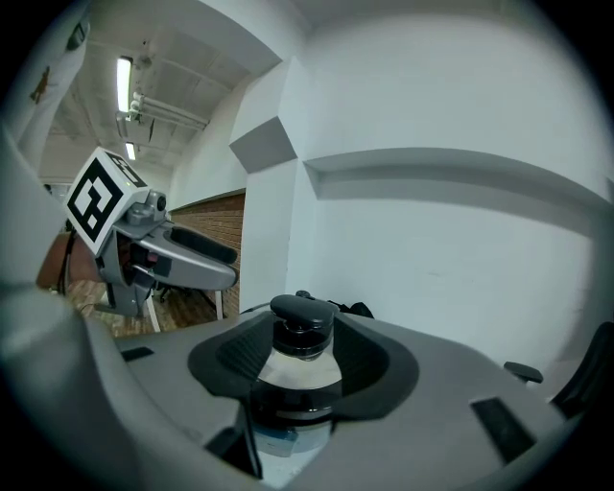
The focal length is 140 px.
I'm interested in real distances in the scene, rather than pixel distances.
Question: I'm wondering how far the spot at (270, 177) is from the spot at (345, 111).
Answer: 18.6in

Question: Given the spot at (210, 267) and the spot at (345, 111), return the one farther from the camera.
Answer: the spot at (345, 111)

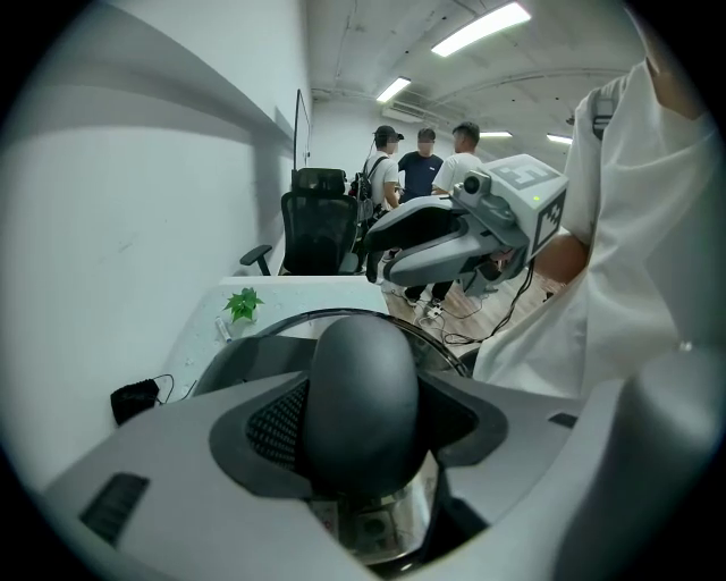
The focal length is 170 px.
Question: I'm wondering how far the spot at (331, 213) is from the spot at (498, 279).
Answer: 42.3in

Question: Given the spot at (498, 279) and the spot at (220, 195), return the one farther from the camera.
Answer: the spot at (220, 195)

